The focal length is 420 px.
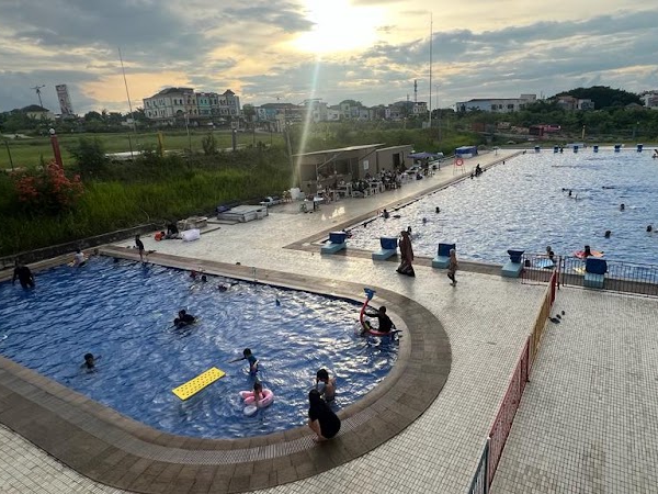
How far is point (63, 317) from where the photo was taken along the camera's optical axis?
51.8ft

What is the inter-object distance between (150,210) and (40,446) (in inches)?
816

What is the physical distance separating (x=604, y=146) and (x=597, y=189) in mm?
37489

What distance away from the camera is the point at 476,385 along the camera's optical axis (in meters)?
9.05

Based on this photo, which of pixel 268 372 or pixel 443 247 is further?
pixel 443 247

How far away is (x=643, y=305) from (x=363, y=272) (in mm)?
9441

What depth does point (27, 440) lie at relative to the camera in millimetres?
9042

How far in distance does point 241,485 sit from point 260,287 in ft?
31.6

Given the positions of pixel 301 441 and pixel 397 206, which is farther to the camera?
pixel 397 206

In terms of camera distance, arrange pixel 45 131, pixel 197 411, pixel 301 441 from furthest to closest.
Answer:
1. pixel 45 131
2. pixel 197 411
3. pixel 301 441

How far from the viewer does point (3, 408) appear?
10.2 m

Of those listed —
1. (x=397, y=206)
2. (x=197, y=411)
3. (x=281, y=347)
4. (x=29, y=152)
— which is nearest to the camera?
(x=197, y=411)

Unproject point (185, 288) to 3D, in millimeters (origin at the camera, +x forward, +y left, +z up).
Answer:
(17258, 5542, -1614)

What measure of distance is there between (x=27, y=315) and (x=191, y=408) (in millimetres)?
9847

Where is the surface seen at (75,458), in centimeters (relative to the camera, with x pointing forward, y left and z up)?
(835, 465, -391)

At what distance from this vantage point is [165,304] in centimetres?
1600

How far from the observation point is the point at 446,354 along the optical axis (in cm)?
1040

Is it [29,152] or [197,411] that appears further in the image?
[29,152]

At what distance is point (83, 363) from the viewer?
489 inches

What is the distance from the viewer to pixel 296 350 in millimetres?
11974

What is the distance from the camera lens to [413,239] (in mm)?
21856

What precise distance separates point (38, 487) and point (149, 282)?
36.8 ft

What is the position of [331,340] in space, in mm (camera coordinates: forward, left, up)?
(12210, -110, -2695)
